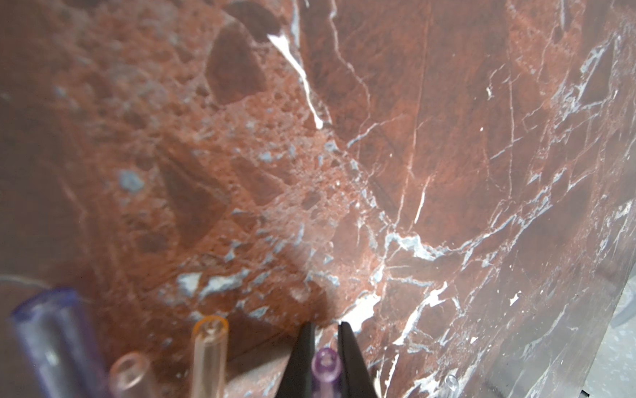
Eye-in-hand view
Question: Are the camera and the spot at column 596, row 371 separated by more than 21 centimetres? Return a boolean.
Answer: True

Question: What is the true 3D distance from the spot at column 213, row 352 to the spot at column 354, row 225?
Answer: 6.3 centimetres.

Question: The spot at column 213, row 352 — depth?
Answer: 8.0 centimetres.

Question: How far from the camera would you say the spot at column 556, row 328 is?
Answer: 26.0 centimetres.

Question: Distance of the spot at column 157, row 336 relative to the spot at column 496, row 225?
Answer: 17.2 centimetres.

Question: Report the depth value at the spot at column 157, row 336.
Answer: 7.1 centimetres.

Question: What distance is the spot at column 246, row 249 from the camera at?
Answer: 7.7 centimetres.

